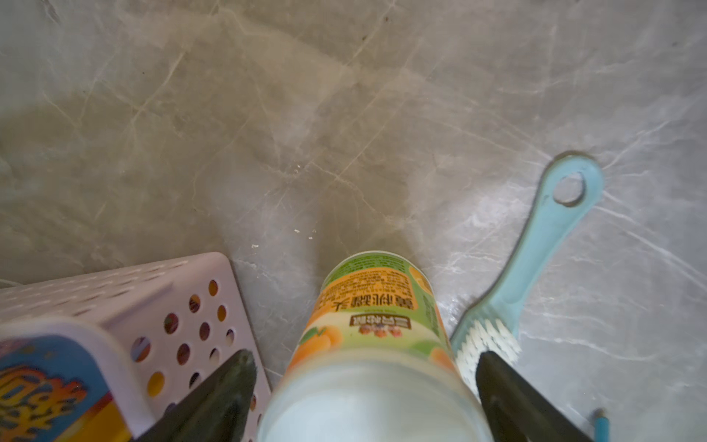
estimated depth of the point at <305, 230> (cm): 15.5
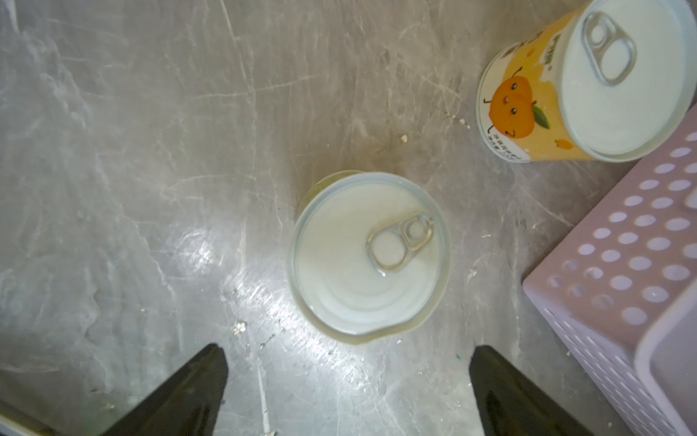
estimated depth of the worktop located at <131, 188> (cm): 15.1
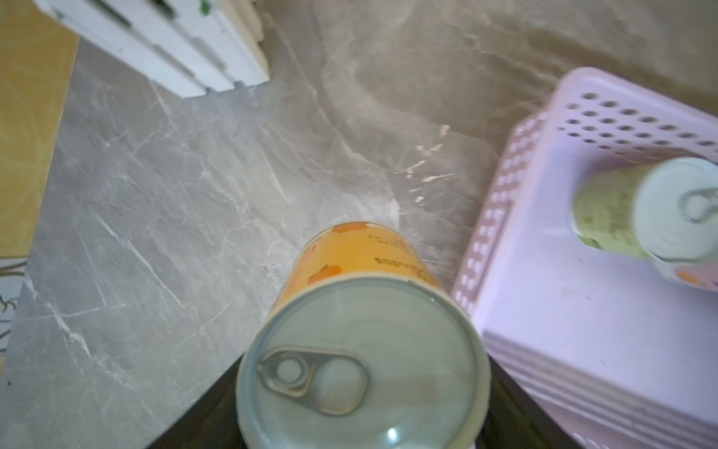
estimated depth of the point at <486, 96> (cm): 24.5
